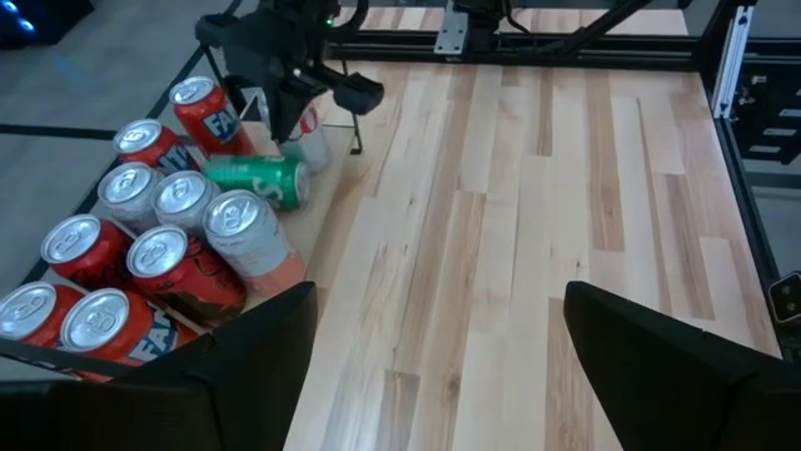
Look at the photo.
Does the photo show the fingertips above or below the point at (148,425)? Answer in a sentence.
In the photo, the fingertips are above the point at (148,425).
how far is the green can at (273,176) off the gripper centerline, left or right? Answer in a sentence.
Laterally, the green can at (273,176) lies away from the gripper tips by 16.4 centimeters to the left.
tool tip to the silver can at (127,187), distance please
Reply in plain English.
Distance from the fingertips to the silver can at (127,187): 42.2 centimeters.
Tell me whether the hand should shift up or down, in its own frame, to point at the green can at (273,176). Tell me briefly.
Go down.
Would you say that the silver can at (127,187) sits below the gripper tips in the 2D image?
No.
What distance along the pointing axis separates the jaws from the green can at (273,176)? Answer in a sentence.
The fingertips would draw level with the green can at (273,176) after a forward move of 36.7 centimeters.
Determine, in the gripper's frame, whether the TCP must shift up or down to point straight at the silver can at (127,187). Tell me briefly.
Move the gripper down.
